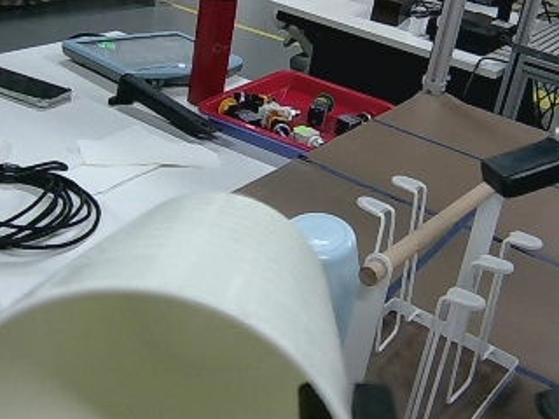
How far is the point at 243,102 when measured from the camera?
54.50 inches

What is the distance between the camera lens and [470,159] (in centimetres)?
120.9

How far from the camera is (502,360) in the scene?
765 mm

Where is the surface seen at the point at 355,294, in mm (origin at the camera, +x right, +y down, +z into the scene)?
(54, 60, 584)

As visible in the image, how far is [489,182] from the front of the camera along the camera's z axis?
249mm

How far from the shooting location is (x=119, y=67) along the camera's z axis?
142.3 cm

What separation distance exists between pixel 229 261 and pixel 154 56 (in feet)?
4.549

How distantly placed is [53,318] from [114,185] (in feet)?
3.036

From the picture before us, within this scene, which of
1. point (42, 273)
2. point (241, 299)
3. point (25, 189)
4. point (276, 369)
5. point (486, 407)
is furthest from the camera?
point (25, 189)

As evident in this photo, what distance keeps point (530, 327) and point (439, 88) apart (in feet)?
2.314

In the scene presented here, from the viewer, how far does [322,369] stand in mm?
147

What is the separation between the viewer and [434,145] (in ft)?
4.052

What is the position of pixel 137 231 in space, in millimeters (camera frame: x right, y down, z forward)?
(-33, 5, 189)

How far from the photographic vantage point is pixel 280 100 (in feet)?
4.877

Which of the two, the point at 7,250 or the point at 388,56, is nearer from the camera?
the point at 7,250

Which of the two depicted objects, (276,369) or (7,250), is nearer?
(276,369)

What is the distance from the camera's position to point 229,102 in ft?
4.524

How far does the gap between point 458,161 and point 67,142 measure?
0.580m

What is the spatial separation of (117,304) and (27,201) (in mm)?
855

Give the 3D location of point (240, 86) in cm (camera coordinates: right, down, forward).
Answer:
(-7.1, -22.4, 145.8)

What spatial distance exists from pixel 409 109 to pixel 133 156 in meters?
0.478

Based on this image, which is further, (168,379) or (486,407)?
(486,407)

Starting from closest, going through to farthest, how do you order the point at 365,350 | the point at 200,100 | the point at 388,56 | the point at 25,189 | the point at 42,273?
the point at 365,350
the point at 42,273
the point at 25,189
the point at 200,100
the point at 388,56
